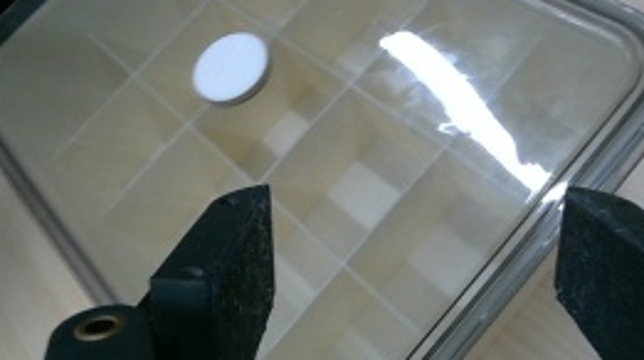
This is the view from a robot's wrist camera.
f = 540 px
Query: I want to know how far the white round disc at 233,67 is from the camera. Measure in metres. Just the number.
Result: 0.227
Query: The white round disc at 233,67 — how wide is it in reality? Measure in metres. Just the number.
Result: 0.035
